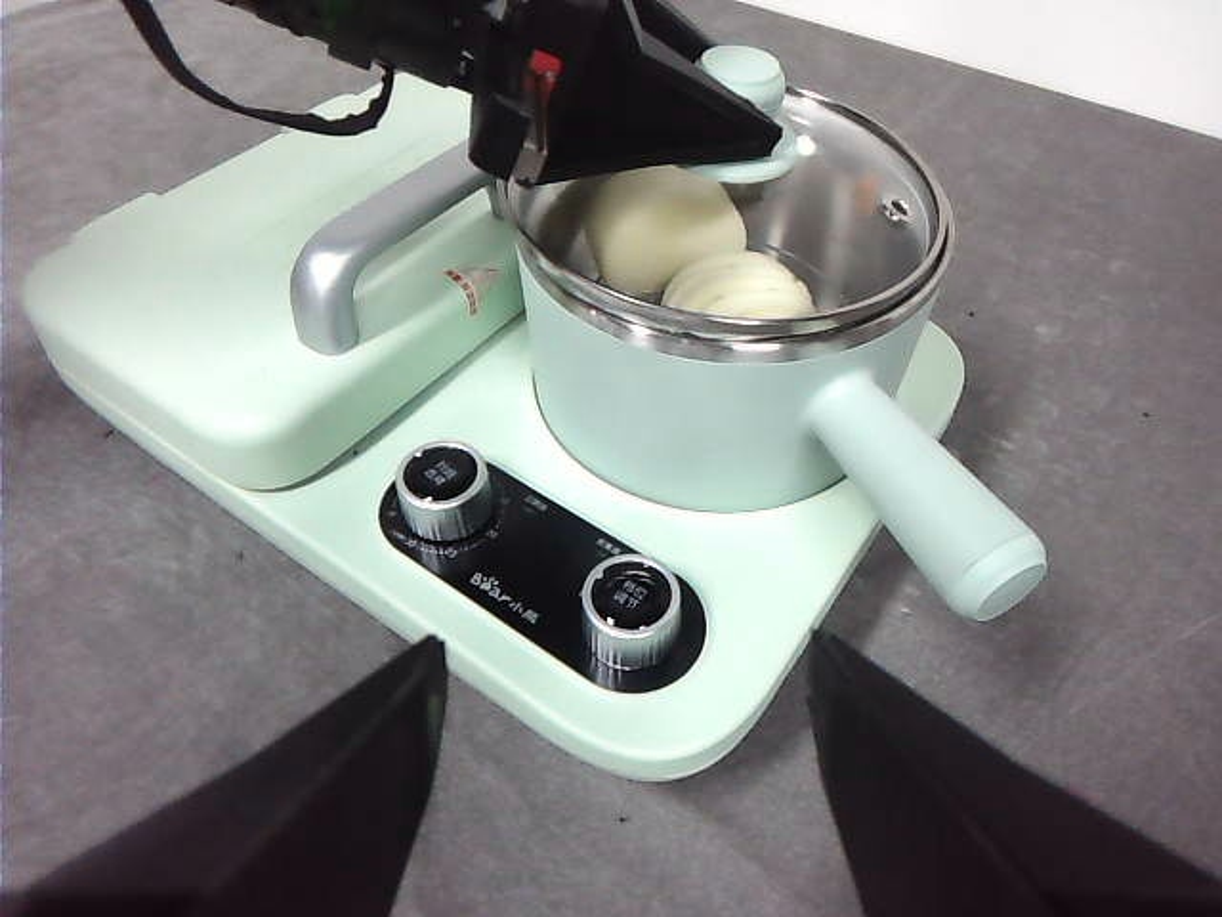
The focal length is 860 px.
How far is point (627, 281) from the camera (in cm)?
35.1
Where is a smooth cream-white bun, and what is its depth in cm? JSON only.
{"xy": [659, 218], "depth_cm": 33.8}
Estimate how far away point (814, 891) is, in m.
0.289
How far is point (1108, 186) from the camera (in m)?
0.573
